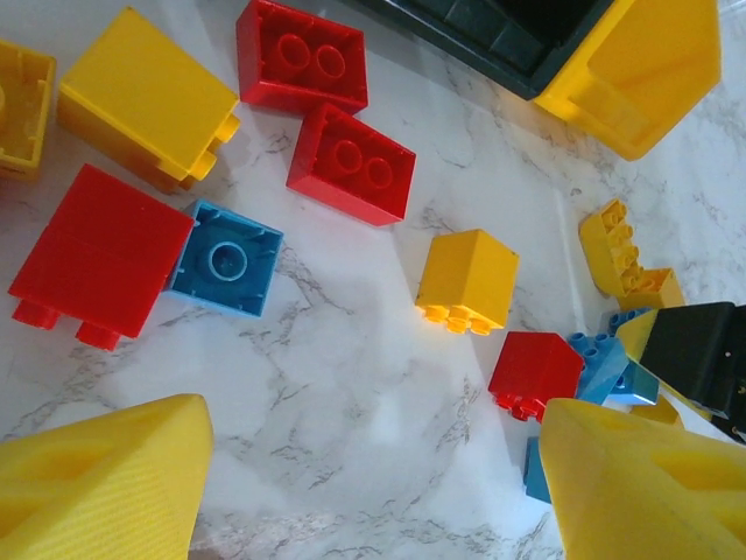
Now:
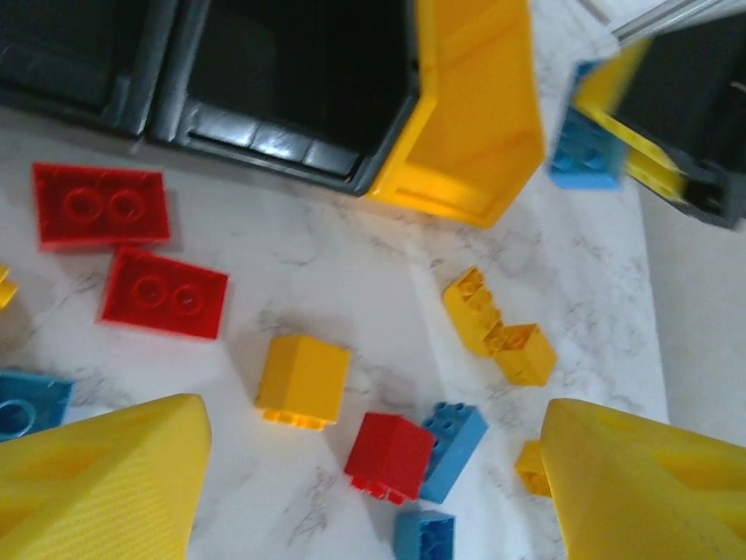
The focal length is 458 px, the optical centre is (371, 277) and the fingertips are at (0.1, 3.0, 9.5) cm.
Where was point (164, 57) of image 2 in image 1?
out of view
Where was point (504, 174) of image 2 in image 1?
[666, 99]
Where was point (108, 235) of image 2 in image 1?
[314, 88]
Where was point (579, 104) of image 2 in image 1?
out of view
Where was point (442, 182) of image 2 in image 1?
[611, 96]
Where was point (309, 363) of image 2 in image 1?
[485, 260]
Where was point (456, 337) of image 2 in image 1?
[587, 272]
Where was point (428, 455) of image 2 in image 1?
[577, 378]
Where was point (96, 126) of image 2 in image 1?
out of view
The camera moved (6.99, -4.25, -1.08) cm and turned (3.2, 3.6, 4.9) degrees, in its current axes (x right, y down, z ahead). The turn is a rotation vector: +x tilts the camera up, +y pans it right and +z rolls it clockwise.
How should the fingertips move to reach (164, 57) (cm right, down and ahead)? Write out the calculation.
In image 1: out of view, so can't triangulate
Estimated depth ≈ 17.7 cm
Right of the camera = (x − centre x) × depth / focal length = (164 − 371) × 17.7 / 458 = -8.0 cm
Down from the camera = (y − centre y) × depth / focal length = (57 − 277) × 17.7 / 458 = -8.5 cm
From the fingertips = (right, down, depth) − fingertips = (-8.0, -8.5, 17.7) − (0.1, 3.0, 9.5) = (-8.1, -11.5, 8.2) cm
Would the fingertips close on that exact spot? no
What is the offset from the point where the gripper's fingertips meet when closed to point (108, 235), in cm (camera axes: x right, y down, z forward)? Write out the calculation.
In image 1: (314, 88)
Lens distortion: small
Without the rotation = (314, 88) rotated by (-3.2, -3.6, -4.9) degrees = (271, 122)
Disparity in x = 271 − 108 = 163 px
Pixels from centre = 271 − 371 = -100 px
Depth = (focal length × move right − pixels from centre × move ahead) / disparity = (458 × 6.99 − (-100) × (-1.08)) / 163 = (3201.42 − 108) / 163 = 3093.42 / 163 = 19.0 cm
Right of the camera = (x − centre x) × depth / focal length = (108 − 371) × 19.0 / 458 = -10.9 cm
Down from the camera = (y − centre y) × depth / focal length = (235 − 277) × 19.0 / 458 = -1.7 cm
From the fingertips = (right, down, depth) − fingertips = (-10.9, -1.7, 19.0) − (0.1, 3.0, 9.5) = (-11.0, -4.7, 9.5) cm
Would the fingertips close on that exact spot? no
